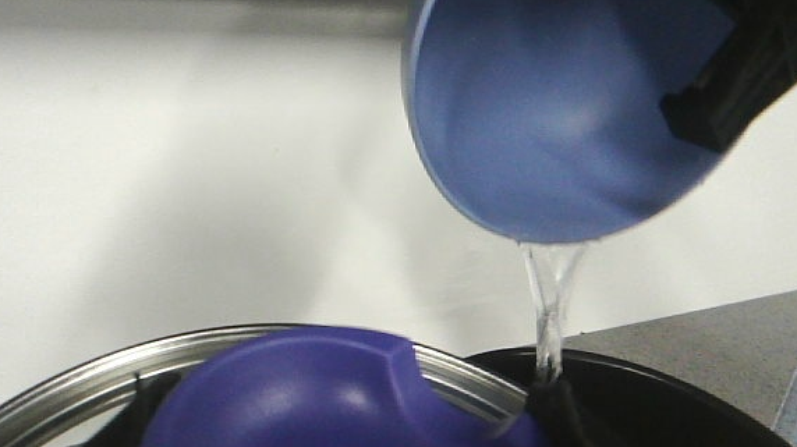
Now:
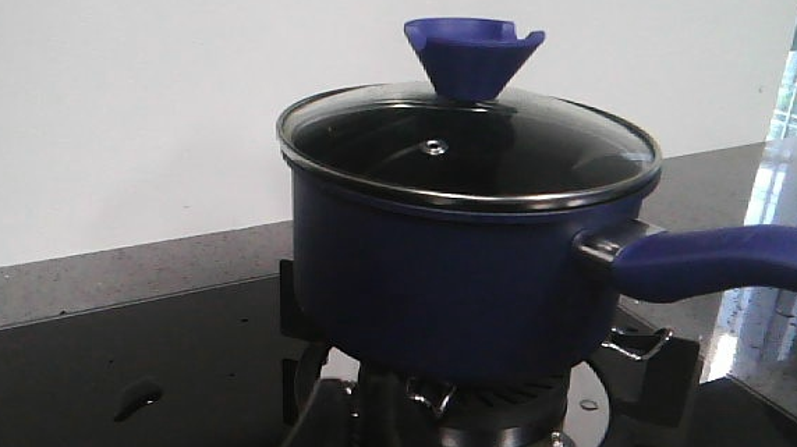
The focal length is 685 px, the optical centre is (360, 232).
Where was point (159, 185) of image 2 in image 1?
hidden
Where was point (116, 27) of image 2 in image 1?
[164, 200]
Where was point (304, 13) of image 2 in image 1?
[373, 179]
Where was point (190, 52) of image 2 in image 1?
[244, 223]
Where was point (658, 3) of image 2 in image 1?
[741, 159]
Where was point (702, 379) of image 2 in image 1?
out of view
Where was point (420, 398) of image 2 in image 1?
out of view
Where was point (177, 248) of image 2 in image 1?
hidden
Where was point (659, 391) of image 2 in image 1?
out of view
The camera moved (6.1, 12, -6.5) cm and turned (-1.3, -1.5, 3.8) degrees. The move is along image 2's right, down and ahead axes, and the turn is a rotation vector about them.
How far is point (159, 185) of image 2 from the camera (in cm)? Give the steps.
In image 1: hidden, so can't triangulate
Depth by eye ~ 53.4 cm
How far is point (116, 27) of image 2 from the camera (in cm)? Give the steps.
In image 1: (164, 200)
Lens distortion: small
Corrected for the turn = (164, 200) rotated by (1.3, 1.5, -3.8) degrees = (181, 197)
Shift in y = 197 - 27 = 170 px
Pixels from centre = 197 - 232 = -35 px
Depth = (focal length * move down - pixels from centre * move ahead) / shift = (685 * 12 - (-35) * (-6.5)) / 170 = (8220 - 227.5) / 170 = 7992.5 / 170 = 47.0 cm
